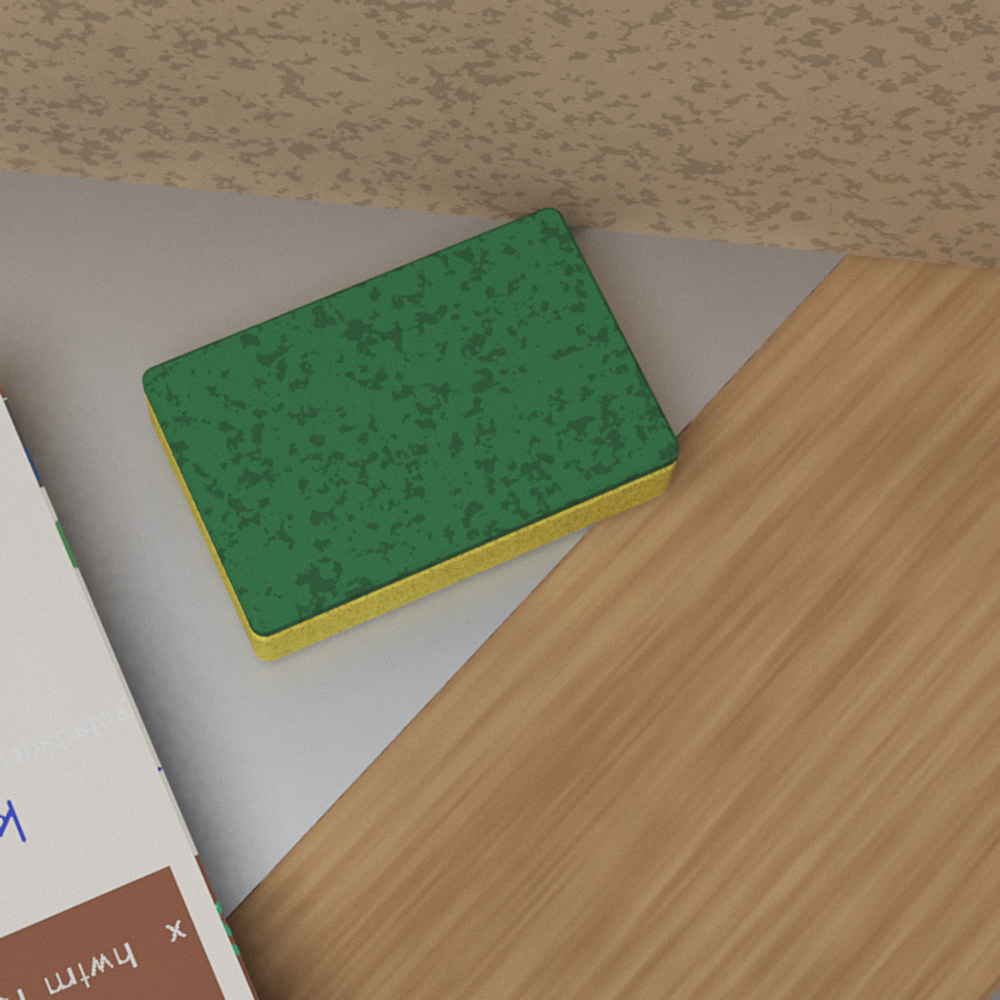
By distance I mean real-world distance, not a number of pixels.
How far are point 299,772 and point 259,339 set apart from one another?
0.330 ft

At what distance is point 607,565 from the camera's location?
2.130ft

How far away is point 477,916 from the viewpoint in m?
0.620

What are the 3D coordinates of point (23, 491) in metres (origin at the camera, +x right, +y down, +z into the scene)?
(-0.107, -0.002, 0.612)

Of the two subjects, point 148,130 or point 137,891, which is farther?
point 148,130

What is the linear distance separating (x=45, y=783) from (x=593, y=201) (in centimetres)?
19.3

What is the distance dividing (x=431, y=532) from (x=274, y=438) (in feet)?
0.139

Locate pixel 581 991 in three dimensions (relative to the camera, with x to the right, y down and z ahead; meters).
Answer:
(0.018, 0.111, 0.616)

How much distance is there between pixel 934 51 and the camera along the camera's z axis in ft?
1.896

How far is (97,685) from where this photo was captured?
59.8cm

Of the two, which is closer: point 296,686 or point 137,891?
point 137,891

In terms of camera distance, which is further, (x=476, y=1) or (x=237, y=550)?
(x=237, y=550)

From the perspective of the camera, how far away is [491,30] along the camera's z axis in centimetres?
58.7

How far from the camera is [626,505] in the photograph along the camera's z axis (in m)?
0.646

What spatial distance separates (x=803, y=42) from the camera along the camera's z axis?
579 mm

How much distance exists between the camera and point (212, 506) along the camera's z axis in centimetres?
61.9

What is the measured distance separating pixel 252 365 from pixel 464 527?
0.206 feet
